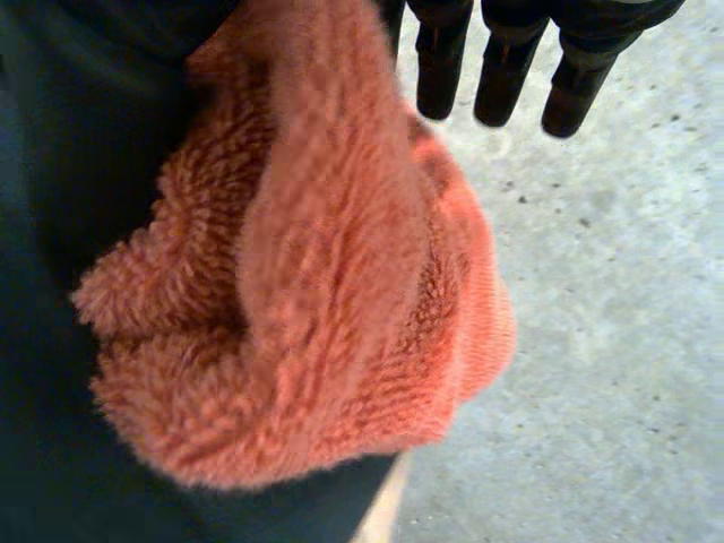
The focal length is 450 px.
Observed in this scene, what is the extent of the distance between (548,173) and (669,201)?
0.439 ft

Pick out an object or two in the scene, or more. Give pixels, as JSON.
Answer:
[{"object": "orange fuzzy cloth", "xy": [304, 295]}]

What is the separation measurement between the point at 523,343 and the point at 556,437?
4.97 inches

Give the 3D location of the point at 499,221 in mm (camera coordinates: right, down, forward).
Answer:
(168, -55, 529)

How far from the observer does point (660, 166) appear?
0.490 metres

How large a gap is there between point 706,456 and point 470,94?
50.7cm

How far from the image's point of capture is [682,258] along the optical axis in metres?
0.497

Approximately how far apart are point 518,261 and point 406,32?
302 mm

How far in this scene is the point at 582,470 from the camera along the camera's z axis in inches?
21.57

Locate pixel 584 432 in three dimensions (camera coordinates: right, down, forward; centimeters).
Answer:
(27.7, 20.2, 54.2)

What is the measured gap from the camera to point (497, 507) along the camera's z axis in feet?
1.884

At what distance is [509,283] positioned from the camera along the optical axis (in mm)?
536

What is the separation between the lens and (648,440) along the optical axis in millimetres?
529

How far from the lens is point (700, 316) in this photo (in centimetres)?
50.1

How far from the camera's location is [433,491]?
58.8cm
